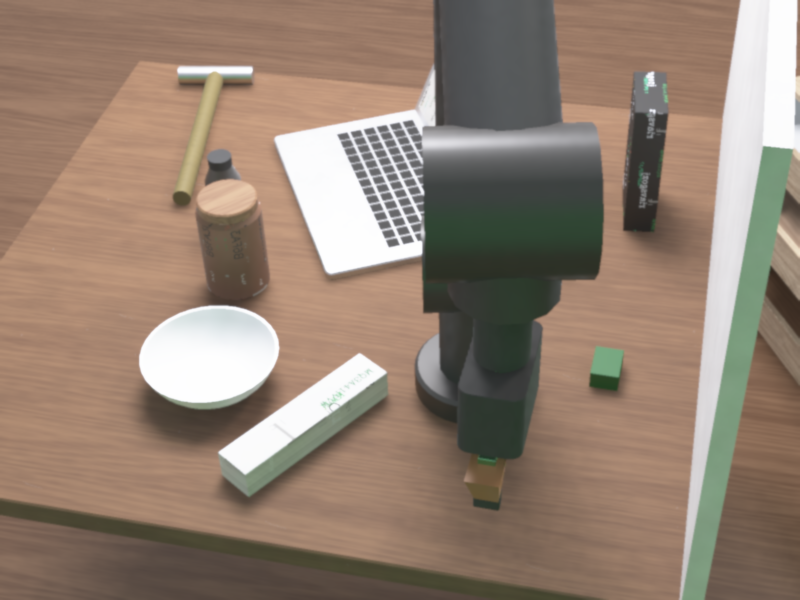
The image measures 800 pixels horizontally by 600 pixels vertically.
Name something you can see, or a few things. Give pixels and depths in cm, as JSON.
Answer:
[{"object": "hammer", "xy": [204, 118], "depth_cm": 188.8}, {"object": "block", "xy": [606, 368], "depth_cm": 149.4}]

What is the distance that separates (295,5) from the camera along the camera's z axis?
11.815 ft

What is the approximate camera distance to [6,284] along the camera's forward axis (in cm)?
167.0

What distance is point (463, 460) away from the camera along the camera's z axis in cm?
142.9

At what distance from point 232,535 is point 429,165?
0.66 m

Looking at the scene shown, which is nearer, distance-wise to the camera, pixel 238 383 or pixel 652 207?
pixel 238 383

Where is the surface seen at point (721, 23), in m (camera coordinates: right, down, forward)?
(0.830, -0.714, 3.461)

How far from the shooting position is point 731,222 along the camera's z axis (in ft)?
4.01

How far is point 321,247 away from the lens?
168.5 cm

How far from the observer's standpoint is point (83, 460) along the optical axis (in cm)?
144.6

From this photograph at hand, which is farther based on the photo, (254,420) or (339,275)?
(339,275)

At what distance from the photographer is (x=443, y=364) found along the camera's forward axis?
1.47m

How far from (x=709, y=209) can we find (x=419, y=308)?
1.371ft

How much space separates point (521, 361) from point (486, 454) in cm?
7.3

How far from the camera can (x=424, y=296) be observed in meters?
1.36

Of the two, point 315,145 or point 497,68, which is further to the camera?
point 315,145

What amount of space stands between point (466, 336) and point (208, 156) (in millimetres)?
449

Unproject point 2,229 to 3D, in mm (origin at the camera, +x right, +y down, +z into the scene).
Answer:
(-863, -153, 2911)
